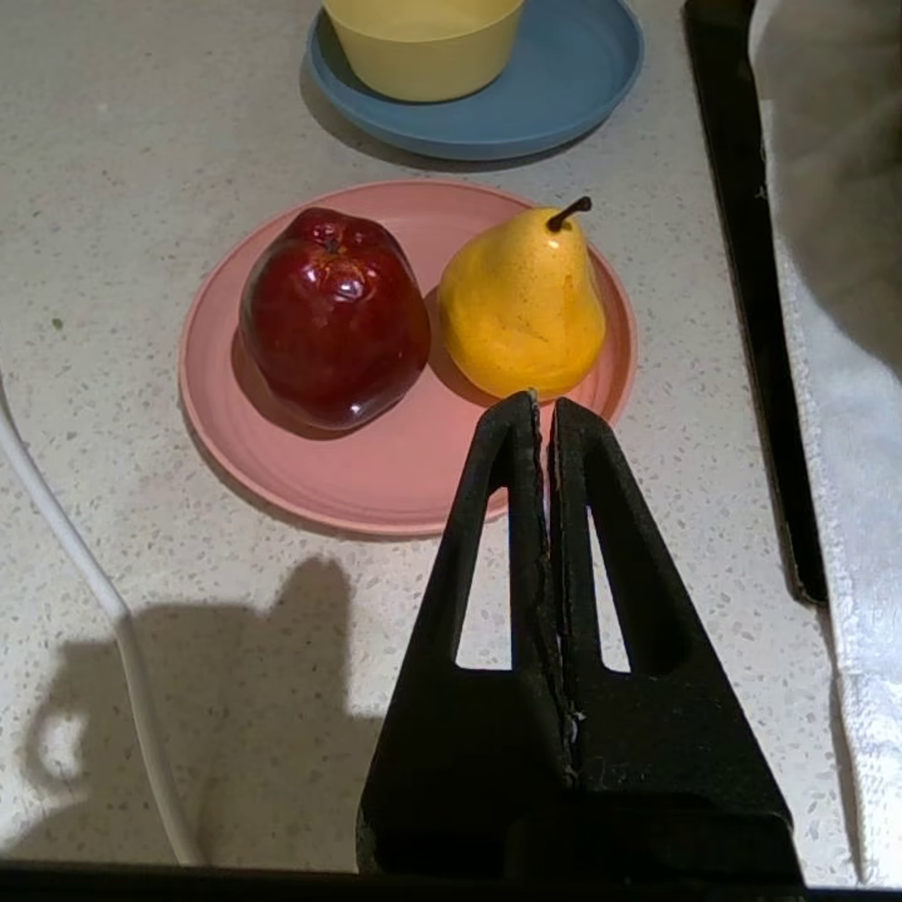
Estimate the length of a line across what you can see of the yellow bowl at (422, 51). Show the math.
True size ≈ 9.4 cm
Edge pixels: (343, 51), (511, 51)
Size in pixels = 511 - 343 = 168 px
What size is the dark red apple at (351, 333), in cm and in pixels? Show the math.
True size ≈ 7.2 cm
Edge pixels: (267, 249), (408, 390)
Size in pixels = √((408 - 267)² + (390 - 249)²) = 199 px
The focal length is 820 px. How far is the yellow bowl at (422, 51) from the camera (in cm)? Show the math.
Distance = focal length × true size / size in pixels = 820 × 9.4 / 168 = 45.9 cm
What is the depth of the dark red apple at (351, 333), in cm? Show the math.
Distance = focal length × true size / size in pixels = 820 × 7.2 / 199 = 29.7 cm
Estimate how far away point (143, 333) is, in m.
0.367
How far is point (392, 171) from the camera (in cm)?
43.9
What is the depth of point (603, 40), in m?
0.490
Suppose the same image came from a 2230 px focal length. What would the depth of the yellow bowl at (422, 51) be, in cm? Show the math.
Distance = focal length × true size / size in pixels = 2230 × 9.4 / 168 = 124.8 cm
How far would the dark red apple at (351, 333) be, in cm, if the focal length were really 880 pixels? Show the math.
Distance = focal length × true size / size in pixels = 880 × 7.2 / 199 = 31.8 cm
